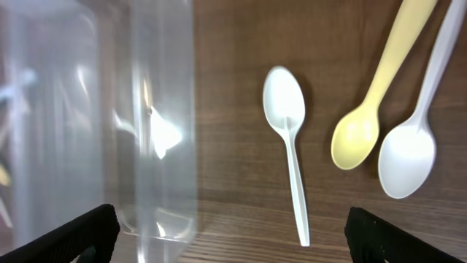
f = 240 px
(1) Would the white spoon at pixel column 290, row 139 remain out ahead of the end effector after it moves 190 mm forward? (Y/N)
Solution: N.
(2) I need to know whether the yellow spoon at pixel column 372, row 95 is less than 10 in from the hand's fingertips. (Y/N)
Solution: Y.
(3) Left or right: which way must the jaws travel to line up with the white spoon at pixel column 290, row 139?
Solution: Right.
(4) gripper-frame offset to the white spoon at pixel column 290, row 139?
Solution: Right: 53 mm, down: 27 mm, forward: 124 mm.
